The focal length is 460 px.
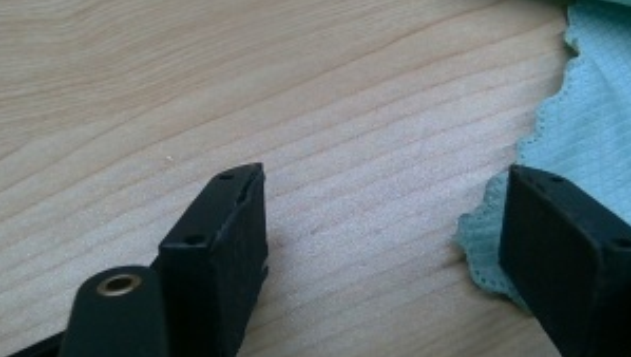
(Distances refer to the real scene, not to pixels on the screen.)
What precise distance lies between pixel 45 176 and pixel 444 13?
0.128 meters

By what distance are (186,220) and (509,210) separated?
0.198 feet

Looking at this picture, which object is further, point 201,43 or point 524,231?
point 201,43

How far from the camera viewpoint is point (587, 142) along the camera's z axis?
0.104 metres

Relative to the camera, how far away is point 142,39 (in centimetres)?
14.8

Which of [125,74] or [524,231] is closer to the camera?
[524,231]

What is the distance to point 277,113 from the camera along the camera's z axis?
0.131 metres

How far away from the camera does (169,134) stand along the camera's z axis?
0.128 m

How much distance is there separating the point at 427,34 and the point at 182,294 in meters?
0.112

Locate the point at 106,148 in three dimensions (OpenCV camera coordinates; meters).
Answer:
(-0.056, -0.008, 0.127)

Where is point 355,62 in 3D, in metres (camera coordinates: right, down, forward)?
(0.012, -0.035, 0.139)

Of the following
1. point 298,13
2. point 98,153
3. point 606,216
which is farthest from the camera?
point 298,13

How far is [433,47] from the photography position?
14.1 cm

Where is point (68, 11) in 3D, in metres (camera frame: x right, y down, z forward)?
(-0.082, -0.055, 0.155)

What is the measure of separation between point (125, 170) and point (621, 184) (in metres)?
0.121

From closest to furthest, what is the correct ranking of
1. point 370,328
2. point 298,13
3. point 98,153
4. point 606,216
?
1. point 606,216
2. point 370,328
3. point 98,153
4. point 298,13

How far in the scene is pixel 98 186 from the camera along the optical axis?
121mm

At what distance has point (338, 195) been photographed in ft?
0.383

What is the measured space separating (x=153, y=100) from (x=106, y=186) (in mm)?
29

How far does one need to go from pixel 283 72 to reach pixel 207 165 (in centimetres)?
3.7

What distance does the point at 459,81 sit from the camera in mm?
134

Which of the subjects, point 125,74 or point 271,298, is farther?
point 125,74

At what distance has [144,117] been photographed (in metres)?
0.132
